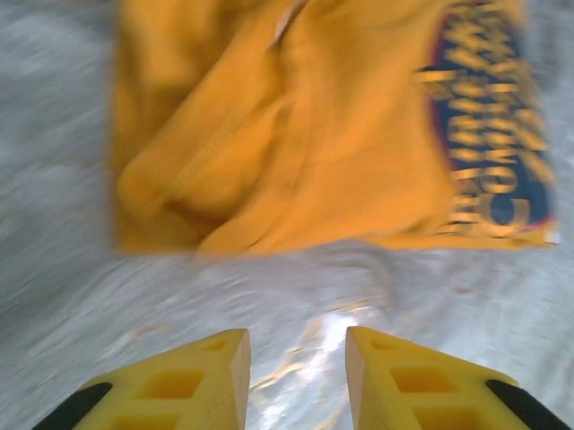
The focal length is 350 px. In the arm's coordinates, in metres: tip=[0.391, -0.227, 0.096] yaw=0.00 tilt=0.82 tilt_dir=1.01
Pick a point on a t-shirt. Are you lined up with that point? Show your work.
T-shirt: pixel (305, 134)
Going straight down, the gripper lands at: (213, 326)
Offset right in the picture: about 0.028 m
Offset up in the picture: about 0.085 m
Picture right, in the arm's axes = (cos(yaw), sin(yaw)) = (cos(0.00), sin(0.00)) = (1.000, 0.000)
Picture up, in the arm's axes = (-sin(yaw), cos(yaw)) = (0.000, 1.000)
Move = offset right * picture right + offset up * picture up = 0.028 * (1.000, 0.000) + 0.085 * (0.000, 1.000) = (0.028, 0.085) m
Target = tip + move = (0.391, -0.227) + (0.028, 0.085) = (0.419, -0.142) m
Length of the move = sqrt(0.028^2 + 0.085^2) = 0.089 m
Lined up (within 0.02 m)? 0.089 >= 0.02, so no
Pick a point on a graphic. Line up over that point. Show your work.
Graphic: pixel (489, 151)
Going straight down, the gripper lands at: (213, 326)
Offset right in the picture: about 0.159 m
Offset up in the picture: about 0.102 m
Picture right, in the arm's axes = (cos(yaw), sin(yaw)) = (cos(0.00), sin(0.00)) = (1.000, 0.000)
Picture up, in the arm's axes = (-sin(yaw), cos(yaw)) = (0.000, 1.000)
Move = offset right * picture right + offset up * picture up = 0.159 * (1.000, 0.000) + 0.102 * (0.000, 1.000) = (0.159, 0.102) m
Target = tip + move = (0.391, -0.227) + (0.159, 0.102) = (0.550, -0.125) m
Length of the move = sqrt(0.159^2 + 0.102^2) = 0.189 m
Already lined up (within 0.02 m)? 0.189 >= 0.02, so no
